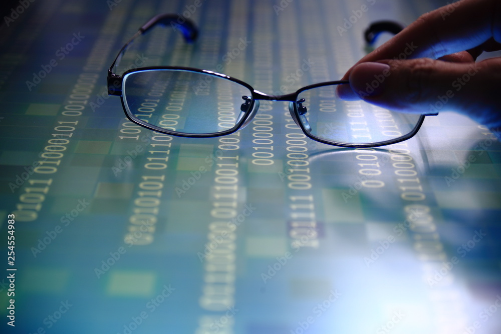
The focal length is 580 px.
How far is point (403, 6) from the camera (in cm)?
32.4
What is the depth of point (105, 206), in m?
0.191
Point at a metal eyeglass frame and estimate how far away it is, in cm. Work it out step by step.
Pixel: (255, 93)
Edges: (112, 66), (423, 116)
Span in the image = sqrt((423 - 112)^2 + (116 - 66)^2) = 315 px
Physical span: about 13.1 cm
Depth = focal length * physical span / span in the image = 580 * 13.1 / 315 = 24.1 cm
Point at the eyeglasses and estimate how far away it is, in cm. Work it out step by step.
Pixel: (240, 101)
Edges: (107, 79), (418, 129)
Span in the image = sqrt((418 - 107)^2 + (129 - 79)^2) = 315 px
Physical span: about 12.3 cm
Depth = focal length * physical span / span in the image = 580 * 12.3 / 315 = 22.6 cm
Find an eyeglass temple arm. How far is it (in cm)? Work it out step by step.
Pixel: (145, 28)
Edges: (107, 77), (184, 17)
Span in the image = sqrt((184 - 107)^2 + (77 - 17)^2) = 98 px
Physical span: about 4.7 cm
Depth = focal length * physical span / span in the image = 580 * 4.7 / 98 = 27.8 cm
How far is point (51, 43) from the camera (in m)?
0.274
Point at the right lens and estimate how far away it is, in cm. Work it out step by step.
Pixel: (185, 101)
Edges: (122, 93), (249, 108)
Span in the image = sqrt((249 - 122)^2 + (108 - 93)^2) = 128 px
Physical span: about 5.0 cm
Depth = focal length * physical span / span in the image = 580 * 5.0 / 128 = 22.7 cm
